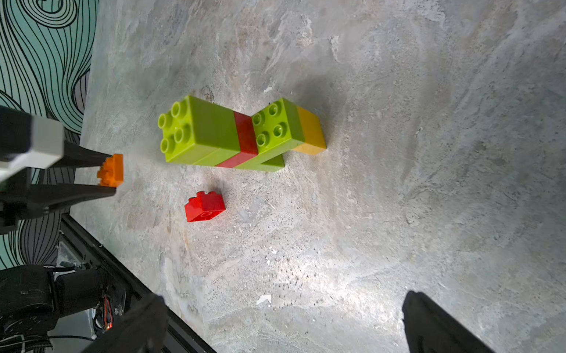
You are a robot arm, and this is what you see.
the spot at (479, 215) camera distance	16.0cm.
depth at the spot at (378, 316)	19.3cm.
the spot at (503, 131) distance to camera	15.4cm.
